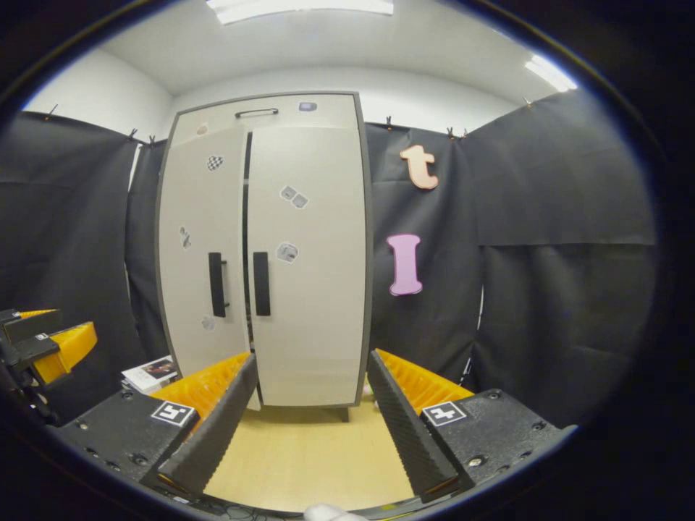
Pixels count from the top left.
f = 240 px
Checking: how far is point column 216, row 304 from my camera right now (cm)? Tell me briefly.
About 40.9 cm from the camera.
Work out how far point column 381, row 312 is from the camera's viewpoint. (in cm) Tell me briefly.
Roughly 108.4 cm from the viewpoint.
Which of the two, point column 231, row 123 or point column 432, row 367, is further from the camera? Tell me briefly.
Farther: point column 432, row 367
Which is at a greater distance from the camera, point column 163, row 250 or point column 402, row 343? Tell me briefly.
Point column 402, row 343.
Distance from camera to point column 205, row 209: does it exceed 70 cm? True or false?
false
